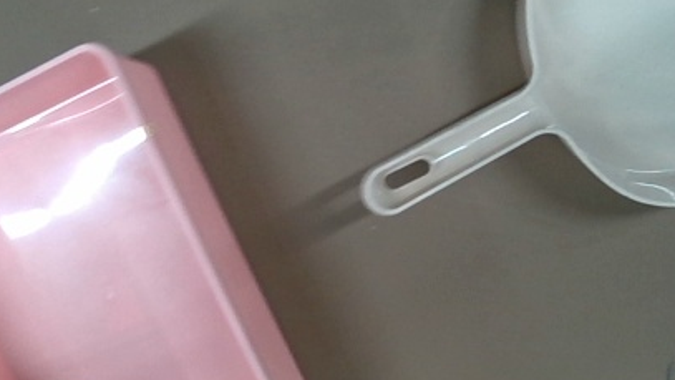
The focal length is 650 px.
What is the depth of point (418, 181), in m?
0.465
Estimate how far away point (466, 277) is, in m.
0.481
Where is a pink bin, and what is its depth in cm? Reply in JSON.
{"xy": [30, 248], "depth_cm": 49.8}
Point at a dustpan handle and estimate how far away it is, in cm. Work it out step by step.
Pixel: (458, 150)
Edges: (364, 202), (540, 105)
Size in the image = sqrt((540 - 364)**2 + (202 - 105)**2) = 201 px
True size ~ 14.1 cm
Distance from the camera = focal length * true size / size in the image = 650 * 14.1 / 201 = 45.6 cm
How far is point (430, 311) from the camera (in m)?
0.487
